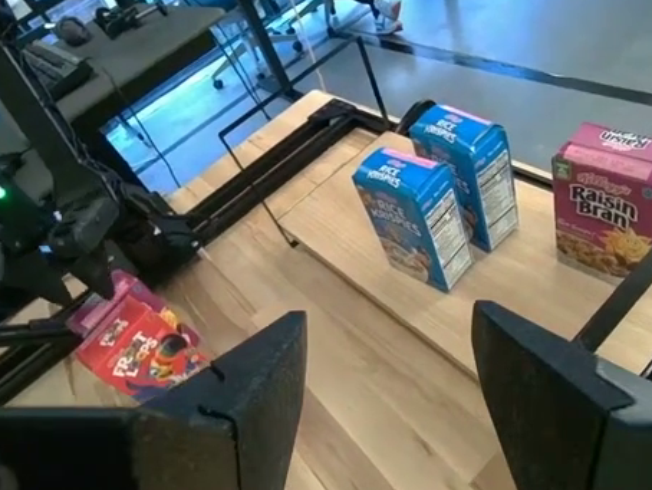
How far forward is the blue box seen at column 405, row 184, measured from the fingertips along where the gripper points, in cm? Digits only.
24.9
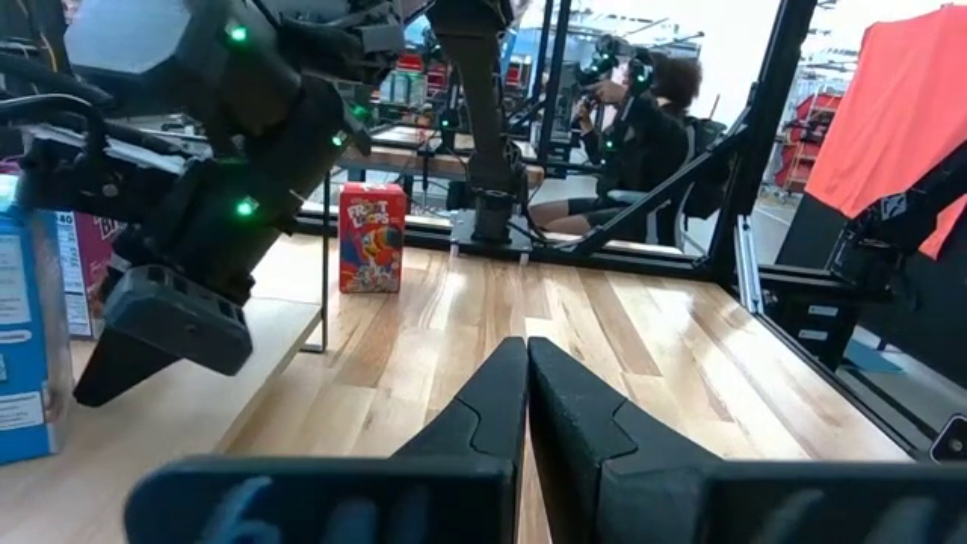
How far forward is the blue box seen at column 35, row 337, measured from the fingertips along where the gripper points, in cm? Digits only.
10.5
